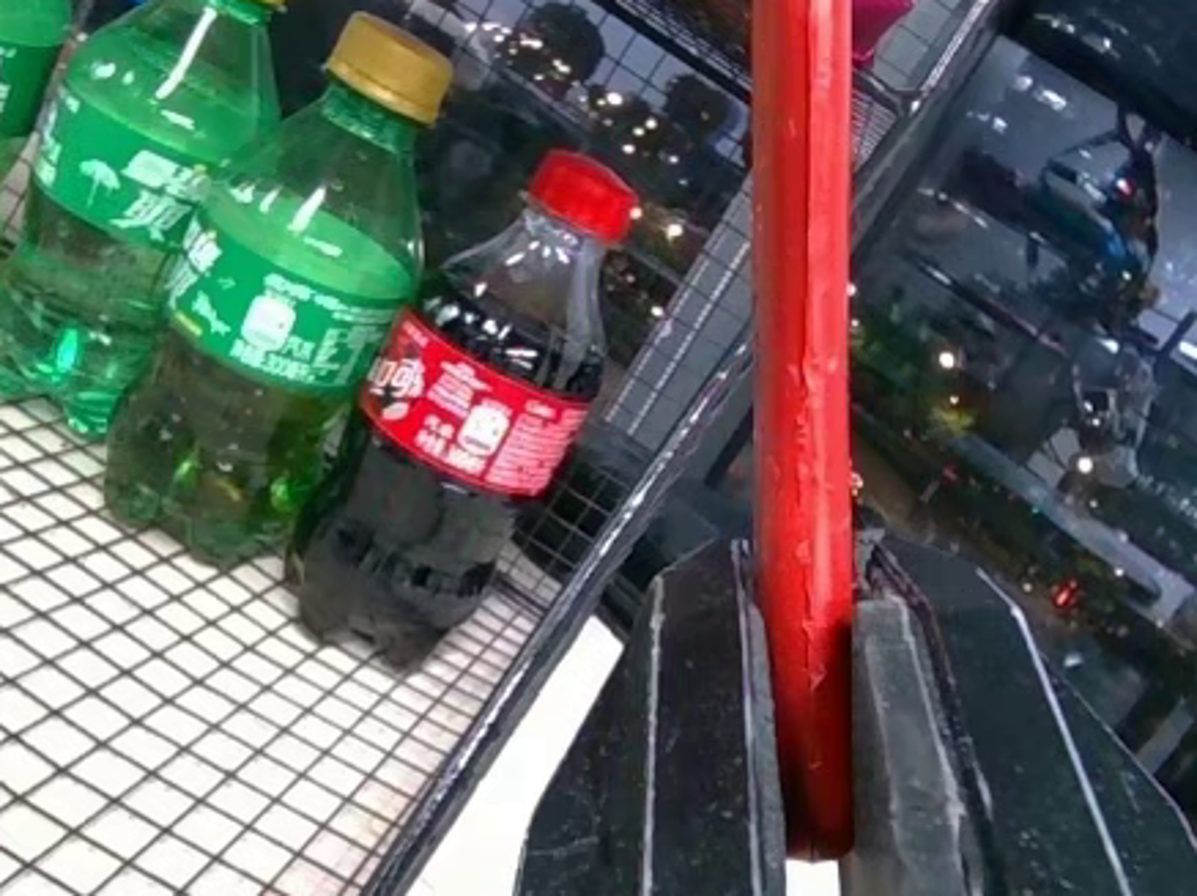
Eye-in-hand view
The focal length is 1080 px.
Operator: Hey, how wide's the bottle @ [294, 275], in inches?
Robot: 2 in
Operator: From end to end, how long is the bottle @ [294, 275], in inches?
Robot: 6 in
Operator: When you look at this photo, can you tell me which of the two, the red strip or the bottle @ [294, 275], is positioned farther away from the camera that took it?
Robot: The bottle
